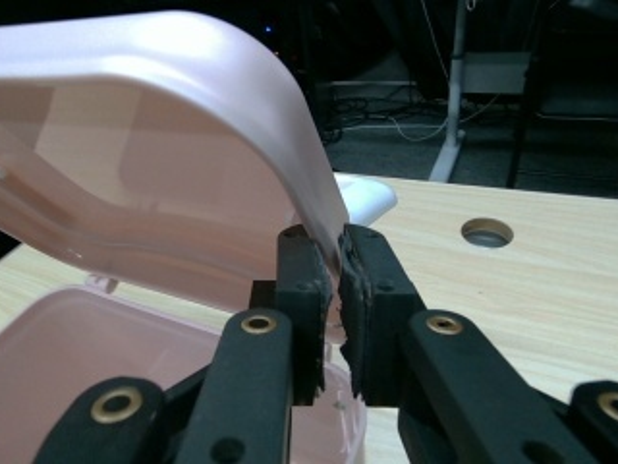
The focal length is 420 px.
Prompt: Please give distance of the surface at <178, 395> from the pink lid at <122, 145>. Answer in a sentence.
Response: The 3D distance between the surface at <178, 395> and the pink lid at <122, 145> comes to 5.4 inches.

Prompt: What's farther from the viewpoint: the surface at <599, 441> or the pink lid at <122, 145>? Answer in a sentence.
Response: Looking at the surface at <599, 441> and the pink lid at <122, 145>, the one further back is the pink lid at <122, 145>.

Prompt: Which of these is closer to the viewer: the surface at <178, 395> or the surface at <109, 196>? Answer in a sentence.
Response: Comparing the surface at <178, 395> with the surface at <109, 196>, the nearer to the camera is the surface at <178, 395>.

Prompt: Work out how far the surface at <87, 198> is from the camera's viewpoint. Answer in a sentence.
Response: Relative to the camera, the surface at <87, 198> sits at a depth of 8.3 inches.

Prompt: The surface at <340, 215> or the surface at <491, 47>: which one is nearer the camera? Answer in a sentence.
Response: Looking at the surface at <340, 215> and the surface at <491, 47>, the camera sits closer to the surface at <340, 215>.

